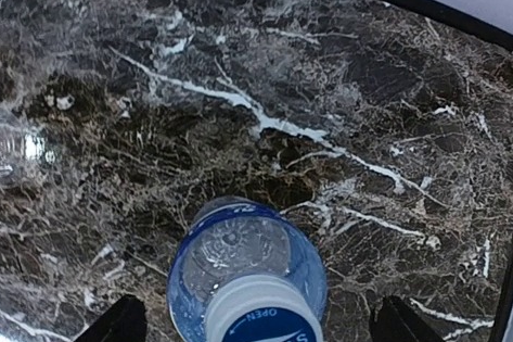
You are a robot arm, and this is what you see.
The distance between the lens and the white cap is 3.2 inches.
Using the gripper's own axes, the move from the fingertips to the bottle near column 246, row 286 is 0.2 inches left, 0.4 inches up and 0.1 inches forward.
